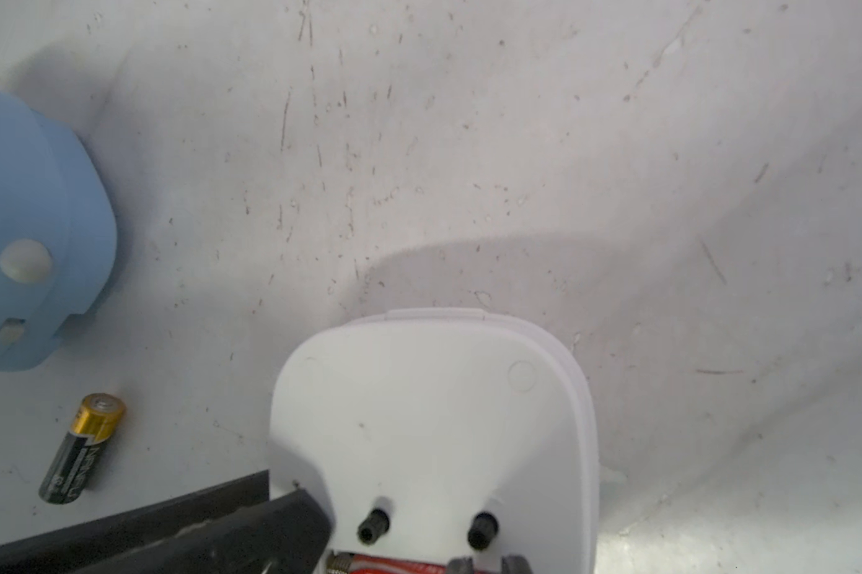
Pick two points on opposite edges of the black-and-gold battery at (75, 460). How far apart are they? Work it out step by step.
Physical size ≈ 5.1 cm
Endpoints: (54, 503), (109, 394)
Size in the image = √((109 − 54)² + (503 − 394)²) = 122 px
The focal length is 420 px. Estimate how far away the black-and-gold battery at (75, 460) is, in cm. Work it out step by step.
Depth = focal length × physical size / size in the image = 420 × 5.1 / 122 = 17.6 cm
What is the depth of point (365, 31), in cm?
14.6
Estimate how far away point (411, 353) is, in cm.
10.5
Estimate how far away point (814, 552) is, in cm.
12.0
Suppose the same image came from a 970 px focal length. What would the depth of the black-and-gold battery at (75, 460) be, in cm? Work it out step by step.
Depth = focal length × physical size / size in the image = 970 × 5.1 / 122 = 40.5 cm
